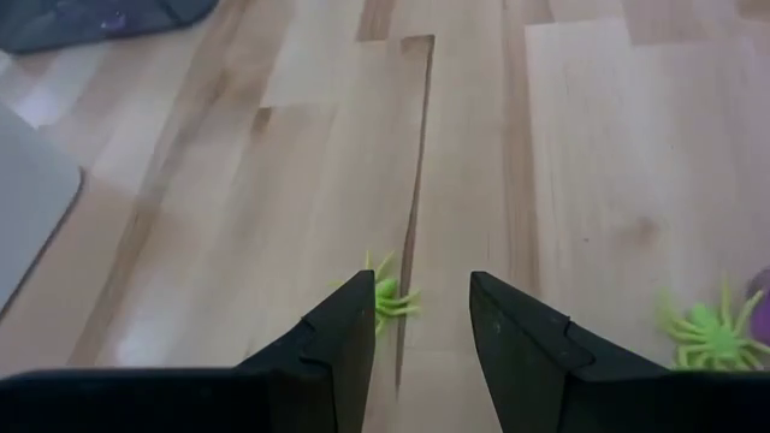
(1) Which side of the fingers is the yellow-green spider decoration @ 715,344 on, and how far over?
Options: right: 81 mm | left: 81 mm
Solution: right: 81 mm
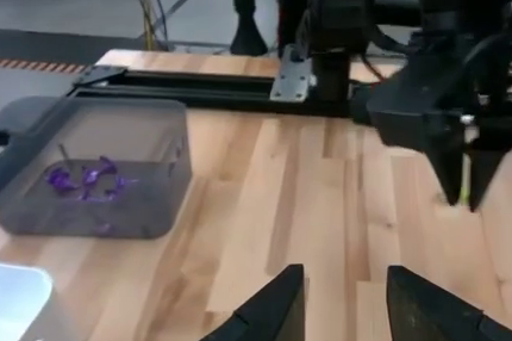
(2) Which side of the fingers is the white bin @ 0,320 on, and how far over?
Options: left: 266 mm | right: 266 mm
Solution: left: 266 mm
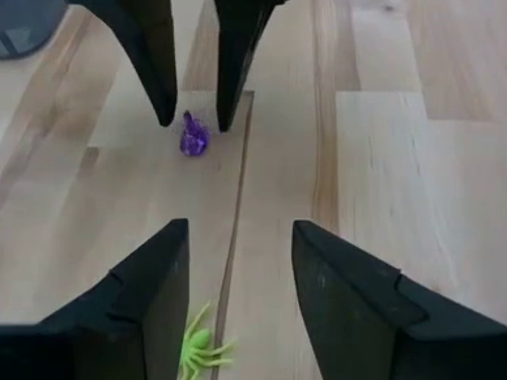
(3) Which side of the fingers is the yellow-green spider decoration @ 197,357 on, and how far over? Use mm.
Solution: Left: 12 mm
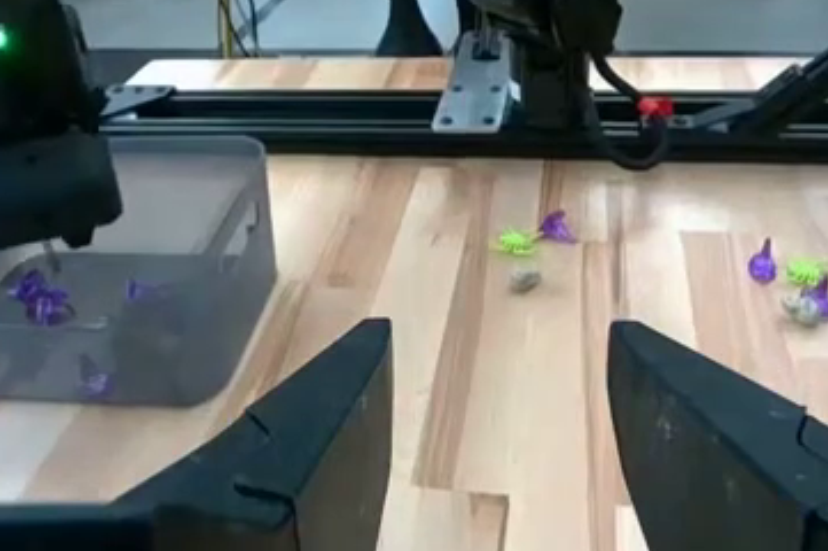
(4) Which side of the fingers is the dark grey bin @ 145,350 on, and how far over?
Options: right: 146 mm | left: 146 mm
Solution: left: 146 mm
